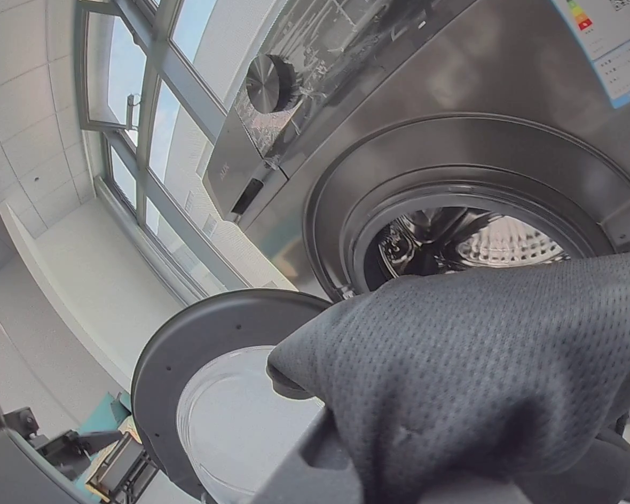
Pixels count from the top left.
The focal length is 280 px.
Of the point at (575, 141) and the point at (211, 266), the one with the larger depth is the point at (211, 266).
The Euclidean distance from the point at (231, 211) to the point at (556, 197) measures 44.6 cm.
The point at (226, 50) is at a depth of 120.5 cm.
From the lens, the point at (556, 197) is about 17.1 cm away.
